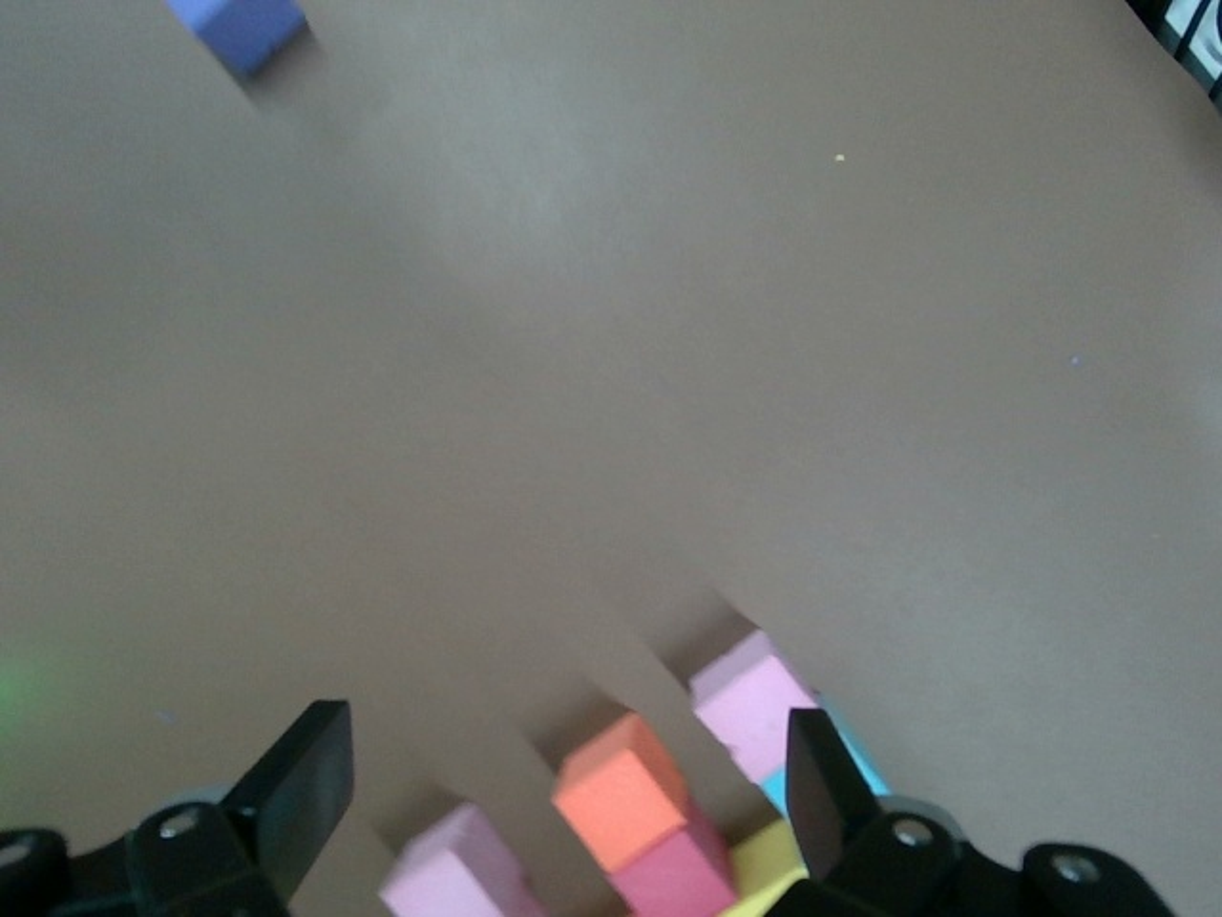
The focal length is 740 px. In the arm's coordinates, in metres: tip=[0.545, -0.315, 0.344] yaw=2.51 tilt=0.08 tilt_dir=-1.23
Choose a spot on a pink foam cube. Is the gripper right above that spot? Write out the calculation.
Pink foam cube: at (455, 868)
Where the gripper would land: (635, 533)
Gap right in the image ≈ -0.118 m
Gap up in the image ≈ -0.211 m
Image right, in the arm's axes = (cos(yaw), sin(yaw)) = (cos(2.51), sin(2.51)) = (-0.807, 0.590)
Image up, in the arm's axes = (-sin(yaw), cos(yaw)) = (-0.590, -0.807)
Move = gap right × image right + gap up × image up = -0.118 × (-0.807, 0.590) + (-0.211) × (-0.590, -0.807) = (0.220, 0.101) m
Goal = tip + move = (0.545, -0.315) + (0.220, 0.101) = (0.765, -0.214) m
Distance to move = √(0.220² + 0.101²) = 0.242 m
Lined up (within 0.02 m)? 0.242 ≥ 0.02, so no
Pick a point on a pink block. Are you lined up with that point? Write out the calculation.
Pink block: at (745, 696)
Where the gripper would land: (635, 533)
Gap right in the image ≈ 0.068 m
Gap up in the image ≈ -0.094 m
Image right, in the arm's axes = (cos(yaw), sin(yaw)) = (cos(2.51), sin(2.51)) = (-0.807, 0.590)
Image up, in the arm's axes = (-sin(yaw), cos(yaw)) = (-0.590, -0.807)
Move = gap right × image right + gap up × image up = 0.068 × (-0.807, 0.590) + (-0.094) × (-0.590, -0.807) = (0.001, 0.116) m
Goal = tip + move = (0.545, -0.315) + (0.001, 0.116) = (0.546, -0.199) m
Distance to move = √(0.001² + 0.116²) = 0.116 m
Lined up (within 0.02 m)? 0.116 ≥ 0.02, so no
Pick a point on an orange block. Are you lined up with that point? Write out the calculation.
Orange block: at (621, 791)
Where the gripper would land: (635, 533)
Gap right in the image ≈ -0.009 m
Gap up in the image ≈ -0.157 m
Image right, in the arm's axes = (cos(yaw), sin(yaw)) = (cos(2.51), sin(2.51)) = (-0.807, 0.590)
Image up, in the arm's axes = (-sin(yaw), cos(yaw)) = (-0.590, -0.807)
Move = gap right × image right + gap up × image up = -0.009 × (-0.807, 0.590) + (-0.157) × (-0.590, -0.807) = (0.100, 0.121) m
Goal = tip + move = (0.545, -0.315) + (0.100, 0.121) = (0.645, -0.194) m
Distance to move = √(0.100² + 0.121²) = 0.157 m
Lined up (within 0.02 m)? 0.157 ≥ 0.02, so no
